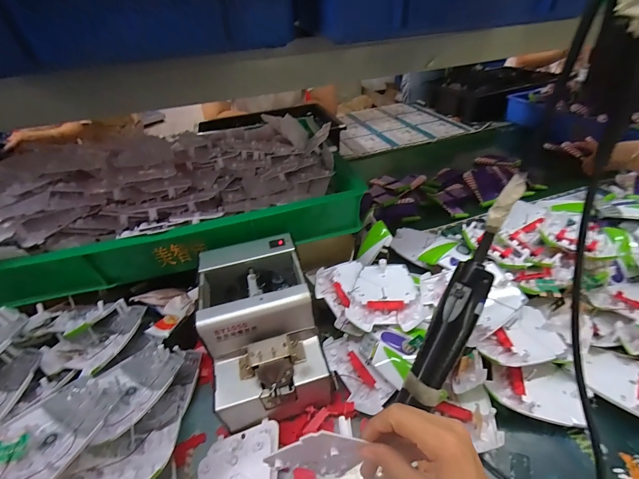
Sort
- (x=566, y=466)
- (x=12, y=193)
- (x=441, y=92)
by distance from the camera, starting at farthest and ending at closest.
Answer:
(x=441, y=92), (x=12, y=193), (x=566, y=466)

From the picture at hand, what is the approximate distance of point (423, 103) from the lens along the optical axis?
123.6 centimetres

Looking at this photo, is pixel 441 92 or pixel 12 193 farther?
pixel 441 92

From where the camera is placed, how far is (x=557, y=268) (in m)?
0.423

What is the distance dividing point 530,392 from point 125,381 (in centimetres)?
48.0

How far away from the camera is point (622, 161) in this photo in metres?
0.598

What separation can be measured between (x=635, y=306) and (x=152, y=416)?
610mm

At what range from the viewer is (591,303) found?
40.7cm

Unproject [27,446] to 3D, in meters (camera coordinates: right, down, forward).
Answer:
(-0.275, 0.194, 0.276)

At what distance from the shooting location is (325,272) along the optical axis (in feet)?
1.385

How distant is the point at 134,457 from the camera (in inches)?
11.50

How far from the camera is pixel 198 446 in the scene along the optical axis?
0.343 metres

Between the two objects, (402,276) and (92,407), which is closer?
(92,407)

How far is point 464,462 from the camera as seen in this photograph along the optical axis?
19.9cm

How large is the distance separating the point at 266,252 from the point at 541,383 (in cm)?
36.9

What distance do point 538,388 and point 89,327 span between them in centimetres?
55.9

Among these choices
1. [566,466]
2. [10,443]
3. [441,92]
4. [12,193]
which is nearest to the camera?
[10,443]

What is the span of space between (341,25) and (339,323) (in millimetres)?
332

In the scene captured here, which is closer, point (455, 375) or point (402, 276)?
point (455, 375)

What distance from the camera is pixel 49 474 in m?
0.256

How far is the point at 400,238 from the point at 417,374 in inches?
11.94

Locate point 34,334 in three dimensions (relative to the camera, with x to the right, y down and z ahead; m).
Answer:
(-0.351, 0.117, 0.362)

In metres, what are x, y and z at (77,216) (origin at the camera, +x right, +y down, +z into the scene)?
(-0.318, -0.031, 0.387)
